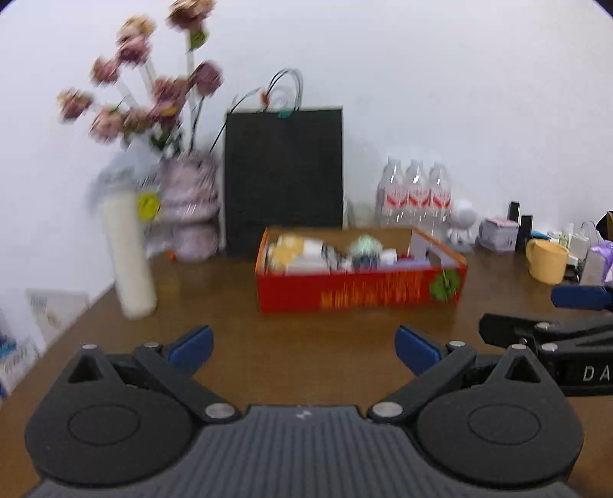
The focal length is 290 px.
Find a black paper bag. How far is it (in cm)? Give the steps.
Position in the image: (284, 172)
Opposite edges: (224, 184), (343, 182)
Size in the image = √((343 - 224)² + (184 - 182)²) = 119 px
Physical size ≈ 24.9 cm
Distance = focal length · physical size / size in the image = 290 · 24.9 / 119 = 60.7 cm
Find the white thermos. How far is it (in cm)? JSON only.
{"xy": [128, 257], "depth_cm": 36.7}
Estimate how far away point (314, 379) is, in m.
0.29
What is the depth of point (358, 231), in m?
0.60
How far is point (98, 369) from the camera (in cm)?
6.8
